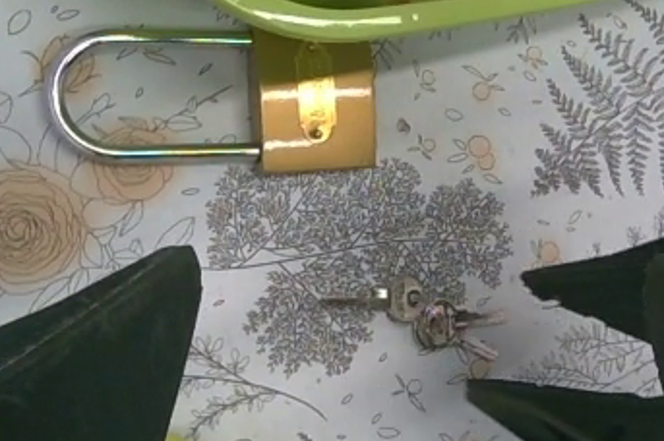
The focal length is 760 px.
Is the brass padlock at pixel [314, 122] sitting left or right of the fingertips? left
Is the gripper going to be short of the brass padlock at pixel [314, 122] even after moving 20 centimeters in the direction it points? Nope.
